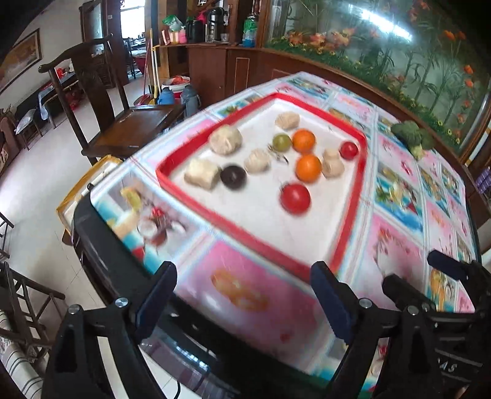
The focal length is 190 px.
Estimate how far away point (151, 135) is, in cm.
66.6
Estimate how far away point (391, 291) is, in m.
0.096
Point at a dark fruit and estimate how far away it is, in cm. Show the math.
Position in the image: (233, 177)
Edge pixels: (228, 165), (240, 189)
Apparent size = sqrt((240 - 228)^2 + (189 - 165)^2) = 27 px
True size: about 2.9 cm
Distance from the camera = focal length * true size / apparent size = 190 * 2.9 / 27 = 20.4 cm
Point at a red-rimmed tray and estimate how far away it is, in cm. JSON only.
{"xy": [233, 227], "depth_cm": 15.2}
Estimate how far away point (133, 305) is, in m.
0.064
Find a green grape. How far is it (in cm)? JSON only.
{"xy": [282, 142], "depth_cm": 23.7}
